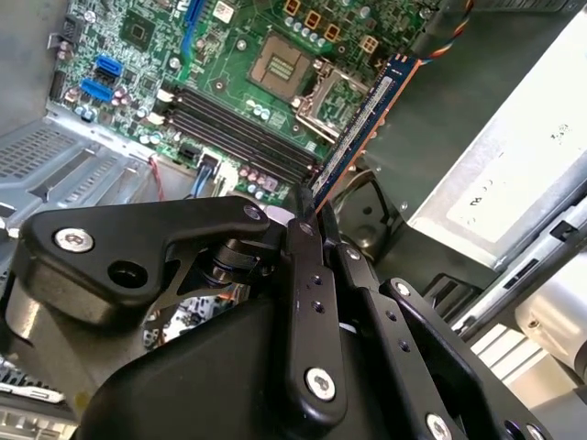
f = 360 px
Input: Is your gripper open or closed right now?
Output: My gripper is closed, with its fingertips pinching a thin stick.
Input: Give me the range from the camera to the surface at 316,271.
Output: Looking through the camera, the surface at 316,271 is about 9.8 cm away.
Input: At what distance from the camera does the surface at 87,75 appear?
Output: The photo places the surface at 87,75 at a depth of 29.3 cm.
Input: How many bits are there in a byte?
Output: Eight
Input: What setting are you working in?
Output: Inside an open computer case
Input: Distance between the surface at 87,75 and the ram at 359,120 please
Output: The actual distance between the surface at 87,75 and the ram at 359,120 is close to 25.8 cm.
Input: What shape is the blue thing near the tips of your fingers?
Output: It is a long, thin, flat rectangular strip.
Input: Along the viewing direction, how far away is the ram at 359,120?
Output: Seen from the camera, the ram at 359,120 lies at a depth of 14.2 cm.
